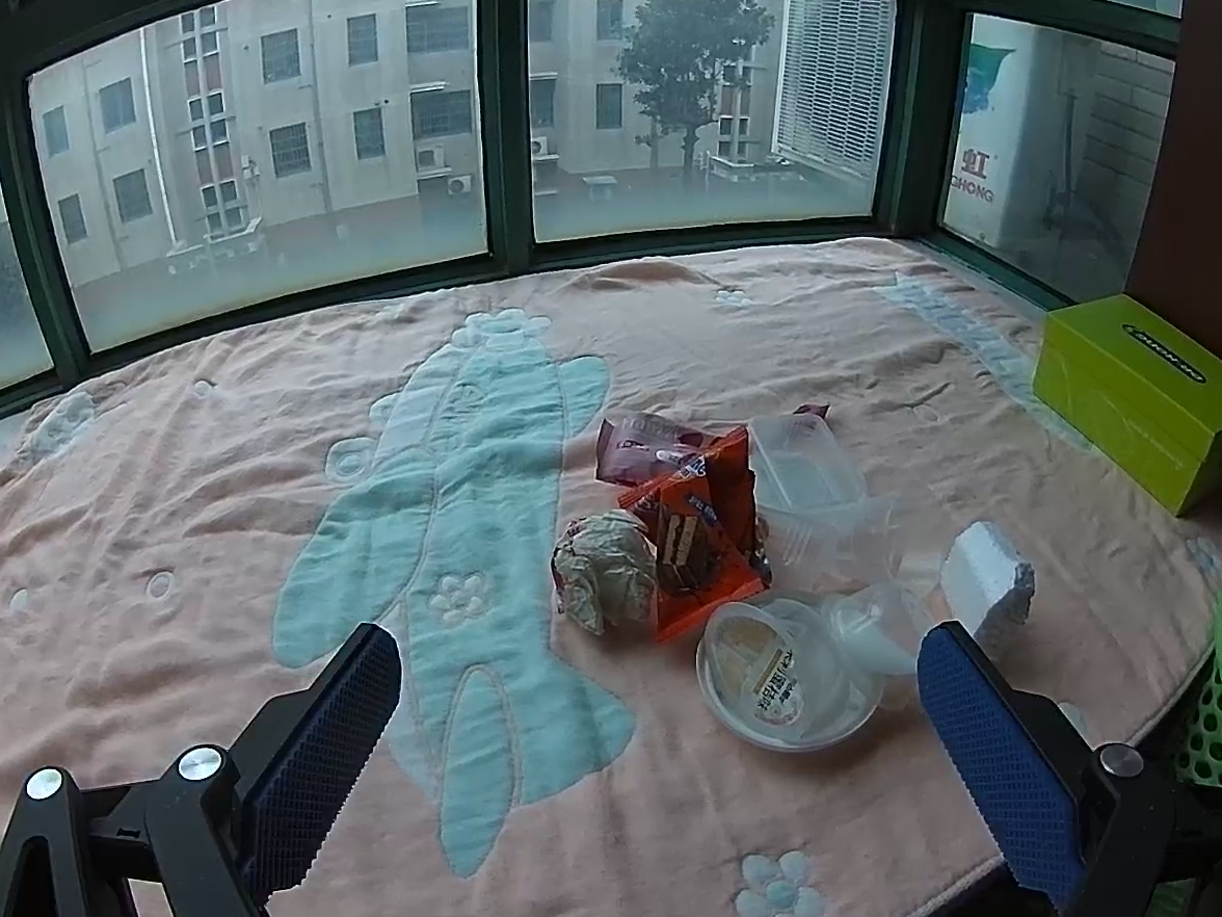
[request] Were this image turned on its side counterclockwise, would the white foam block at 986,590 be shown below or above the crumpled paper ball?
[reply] Above.
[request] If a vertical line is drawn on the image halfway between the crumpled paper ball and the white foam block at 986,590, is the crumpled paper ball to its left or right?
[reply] Left.
